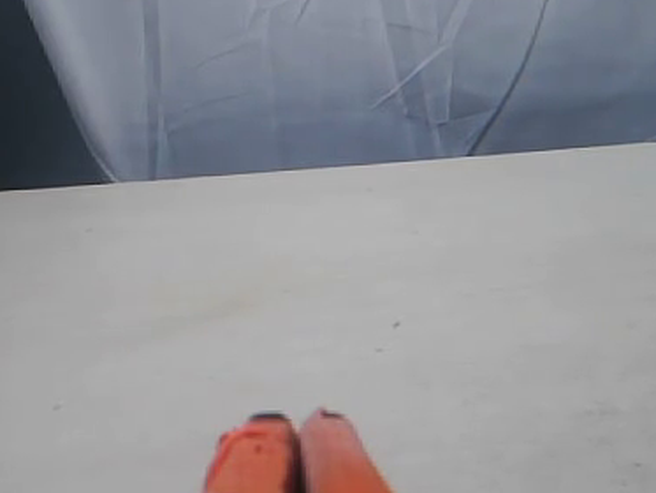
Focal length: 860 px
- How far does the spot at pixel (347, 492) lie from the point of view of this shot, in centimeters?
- 9.3cm
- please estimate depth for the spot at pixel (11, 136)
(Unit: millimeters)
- 1010mm
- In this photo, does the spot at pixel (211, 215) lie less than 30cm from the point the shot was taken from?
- No
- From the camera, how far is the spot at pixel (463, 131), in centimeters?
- 79.8cm
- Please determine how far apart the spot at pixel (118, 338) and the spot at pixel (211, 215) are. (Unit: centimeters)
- 16.3cm
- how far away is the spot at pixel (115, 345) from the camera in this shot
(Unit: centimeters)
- 49.4cm
